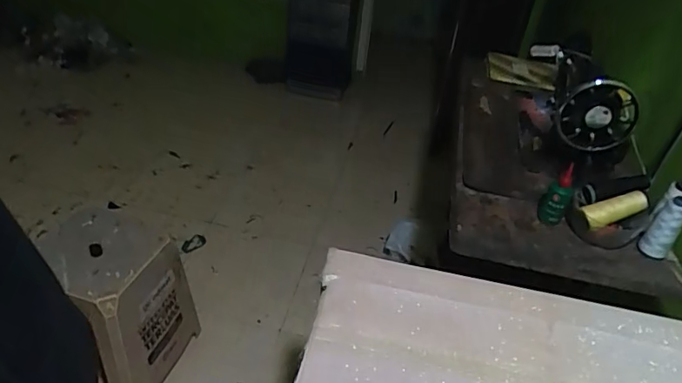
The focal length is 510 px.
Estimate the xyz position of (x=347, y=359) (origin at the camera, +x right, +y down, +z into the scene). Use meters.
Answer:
(0.008, 0.216, 0.660)

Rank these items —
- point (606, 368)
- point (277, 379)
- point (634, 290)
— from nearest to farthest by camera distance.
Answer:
point (606, 368) < point (634, 290) < point (277, 379)

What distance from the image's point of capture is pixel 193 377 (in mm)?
1474

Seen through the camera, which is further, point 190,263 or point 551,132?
point 190,263

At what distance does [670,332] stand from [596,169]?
14.55 inches

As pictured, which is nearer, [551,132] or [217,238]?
[551,132]

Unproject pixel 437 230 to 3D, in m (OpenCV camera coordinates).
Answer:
(0.313, 0.125, 1.650)

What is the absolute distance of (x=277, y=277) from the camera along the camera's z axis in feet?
5.995

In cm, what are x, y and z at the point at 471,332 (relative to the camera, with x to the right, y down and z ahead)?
(18.0, 19.4, 70.7)

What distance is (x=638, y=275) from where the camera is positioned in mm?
842

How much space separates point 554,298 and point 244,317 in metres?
1.129

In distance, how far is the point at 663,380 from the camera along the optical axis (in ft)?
2.199

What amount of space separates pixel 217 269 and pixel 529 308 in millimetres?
1293

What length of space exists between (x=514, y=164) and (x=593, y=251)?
26.4 centimetres

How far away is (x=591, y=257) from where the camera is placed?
877 mm

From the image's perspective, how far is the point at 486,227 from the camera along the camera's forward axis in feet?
3.000

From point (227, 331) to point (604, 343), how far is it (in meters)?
1.183

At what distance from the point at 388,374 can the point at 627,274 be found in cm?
46.6

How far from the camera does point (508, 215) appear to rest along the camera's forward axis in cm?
92.5

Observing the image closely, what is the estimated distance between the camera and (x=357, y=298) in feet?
2.450

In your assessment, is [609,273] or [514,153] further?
[514,153]

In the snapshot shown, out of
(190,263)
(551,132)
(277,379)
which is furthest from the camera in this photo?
(190,263)

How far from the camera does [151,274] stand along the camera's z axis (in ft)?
4.191
